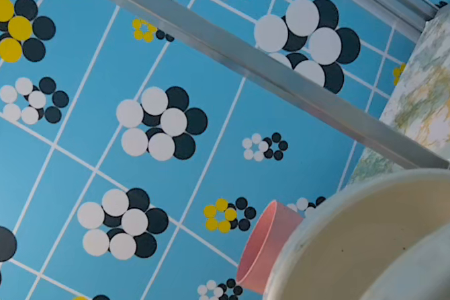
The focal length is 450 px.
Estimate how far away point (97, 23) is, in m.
0.59
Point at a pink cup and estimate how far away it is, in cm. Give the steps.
Location: (279, 219)
Edge pixels: (243, 287), (286, 208)
Apparent size = √((286 - 243)² + (287 - 208)²) = 90 px
Real size ≈ 7.3 cm
Distance = focal length × real size / apparent size = 450 × 7.3 / 90 = 36.5 cm
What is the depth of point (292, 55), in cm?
63.2
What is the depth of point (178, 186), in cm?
64.0
